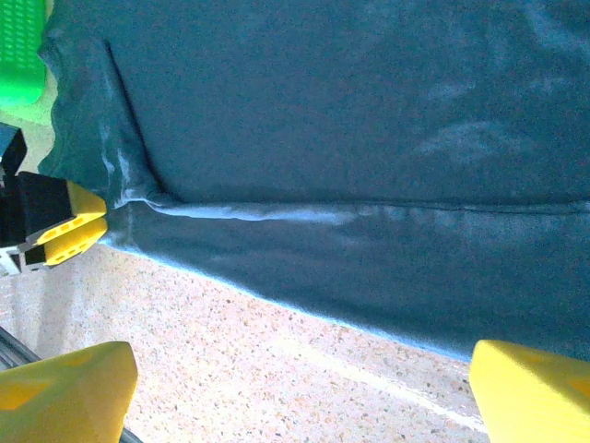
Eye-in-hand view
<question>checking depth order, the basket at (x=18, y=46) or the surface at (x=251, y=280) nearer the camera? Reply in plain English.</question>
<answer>The surface at (x=251, y=280), it seems.</answer>
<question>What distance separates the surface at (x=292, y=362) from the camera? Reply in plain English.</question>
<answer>Estimated at 10.6 inches.</answer>
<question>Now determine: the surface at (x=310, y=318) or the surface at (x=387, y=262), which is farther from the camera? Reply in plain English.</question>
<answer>I'd go with the surface at (x=310, y=318).</answer>
